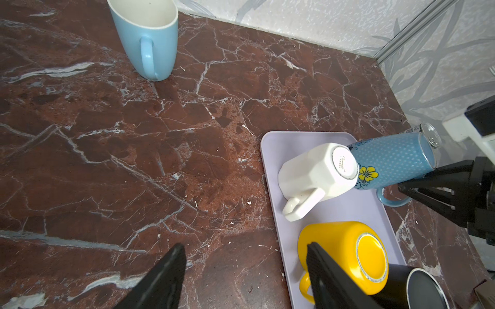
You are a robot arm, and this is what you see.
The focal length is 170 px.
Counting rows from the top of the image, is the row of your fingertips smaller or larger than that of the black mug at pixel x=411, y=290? smaller
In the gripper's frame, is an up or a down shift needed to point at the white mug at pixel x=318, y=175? down
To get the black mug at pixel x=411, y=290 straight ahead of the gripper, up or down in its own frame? down
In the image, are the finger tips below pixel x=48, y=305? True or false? false
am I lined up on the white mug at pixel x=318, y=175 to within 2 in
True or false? false
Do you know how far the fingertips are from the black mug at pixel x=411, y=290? 26.9 cm
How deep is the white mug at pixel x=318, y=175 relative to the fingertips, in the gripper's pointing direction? 14.1 cm
